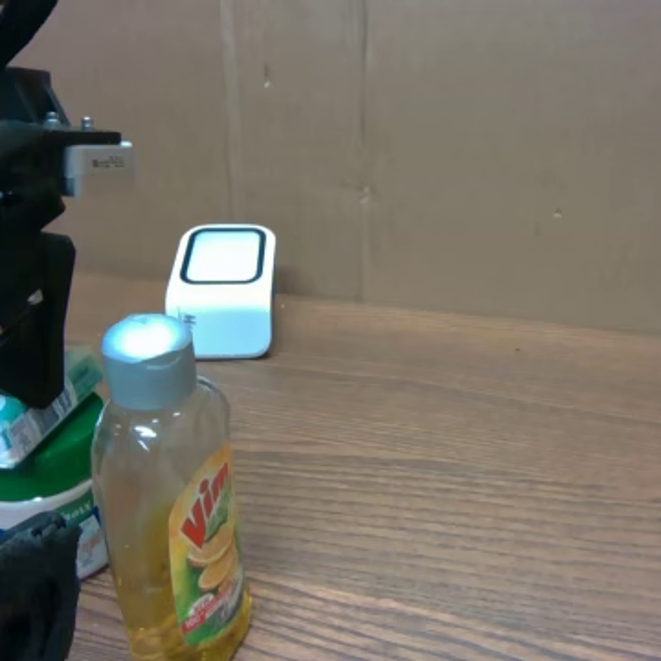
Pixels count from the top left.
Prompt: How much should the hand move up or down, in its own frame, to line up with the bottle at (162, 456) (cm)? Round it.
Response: In gripper coordinates, the vertical correction needed to align with the bottle at (162, 456) is 6 centimetres down.

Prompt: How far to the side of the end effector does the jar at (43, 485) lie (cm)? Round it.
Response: Roughly 16 centimetres to the left for the jar at (43, 485).

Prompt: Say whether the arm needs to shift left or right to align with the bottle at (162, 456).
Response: Looks like left.

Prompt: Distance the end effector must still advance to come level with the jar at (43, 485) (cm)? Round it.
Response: About 14 centimetres.

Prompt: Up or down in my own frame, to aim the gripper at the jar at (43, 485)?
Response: In the gripper frame, the vertical direction toward the jar at (43, 485) is down.

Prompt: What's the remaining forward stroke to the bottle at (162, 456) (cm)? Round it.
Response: Around 10 centimetres forward.

